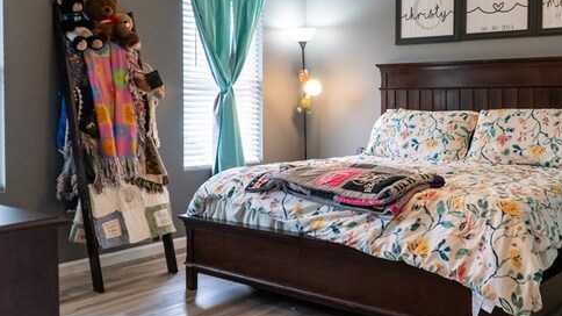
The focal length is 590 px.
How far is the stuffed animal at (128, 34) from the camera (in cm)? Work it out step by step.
Opposite edges: (119, 12), (130, 50)
Physical size ≈ 26.0 cm
Apparent size = √((130 - 119)² + (50 - 12)²) = 40 px
Depth = focal length × physical size / apparent size = 590 × 26.0 / 40 = 383.5 cm
